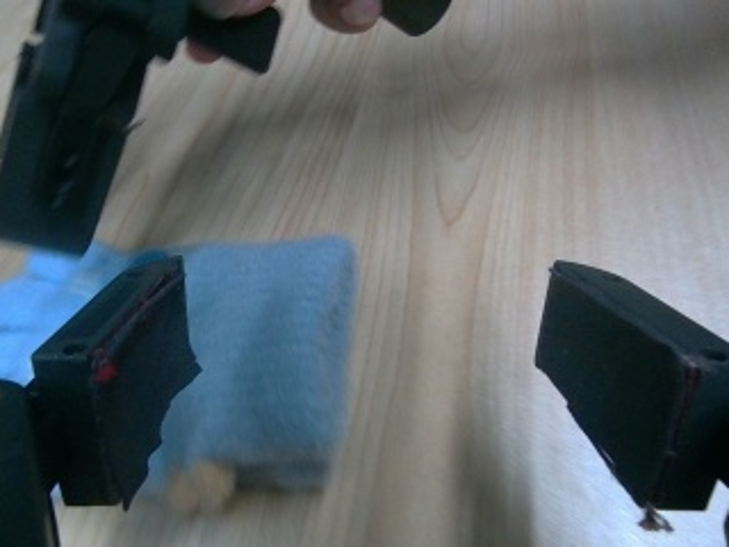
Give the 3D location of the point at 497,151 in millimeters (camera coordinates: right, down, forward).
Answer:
(48, -45, 185)

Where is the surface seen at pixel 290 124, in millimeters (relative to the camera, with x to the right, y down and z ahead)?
(-32, -64, 210)

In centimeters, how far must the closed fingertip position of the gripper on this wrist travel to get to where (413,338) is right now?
3.9

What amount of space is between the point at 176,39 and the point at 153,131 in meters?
0.148

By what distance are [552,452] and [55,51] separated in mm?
139

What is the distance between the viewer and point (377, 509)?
122mm

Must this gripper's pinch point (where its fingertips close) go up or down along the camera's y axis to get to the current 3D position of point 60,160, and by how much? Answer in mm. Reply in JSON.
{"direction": "up", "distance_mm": 32}

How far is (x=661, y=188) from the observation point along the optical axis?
0.549 feet

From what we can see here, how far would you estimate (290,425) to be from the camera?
0.333 feet

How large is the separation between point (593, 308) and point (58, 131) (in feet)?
0.359

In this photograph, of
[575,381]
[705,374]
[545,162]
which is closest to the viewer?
[705,374]

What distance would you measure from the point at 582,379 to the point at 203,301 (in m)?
0.096

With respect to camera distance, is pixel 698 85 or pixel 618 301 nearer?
pixel 618 301

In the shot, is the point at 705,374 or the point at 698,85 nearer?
the point at 705,374

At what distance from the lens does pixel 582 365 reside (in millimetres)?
87

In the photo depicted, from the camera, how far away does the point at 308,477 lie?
12.7 centimetres

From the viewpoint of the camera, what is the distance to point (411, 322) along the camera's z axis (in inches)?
5.90

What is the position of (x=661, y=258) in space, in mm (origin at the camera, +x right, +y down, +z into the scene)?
(87, -4, 153)

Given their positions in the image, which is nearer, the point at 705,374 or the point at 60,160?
the point at 705,374

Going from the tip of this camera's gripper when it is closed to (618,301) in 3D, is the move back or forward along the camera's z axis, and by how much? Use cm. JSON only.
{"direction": "back", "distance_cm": 3.2}

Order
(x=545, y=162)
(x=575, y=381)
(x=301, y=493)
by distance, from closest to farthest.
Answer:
(x=575, y=381), (x=301, y=493), (x=545, y=162)

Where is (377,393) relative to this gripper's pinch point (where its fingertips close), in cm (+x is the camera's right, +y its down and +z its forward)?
(0.4, 2.7, 2.5)

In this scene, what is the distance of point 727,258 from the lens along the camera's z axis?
5.91 inches

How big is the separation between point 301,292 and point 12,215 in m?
0.071

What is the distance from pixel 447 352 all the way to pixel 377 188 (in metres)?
0.069

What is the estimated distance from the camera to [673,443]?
6.8 cm

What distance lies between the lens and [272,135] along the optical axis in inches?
8.17
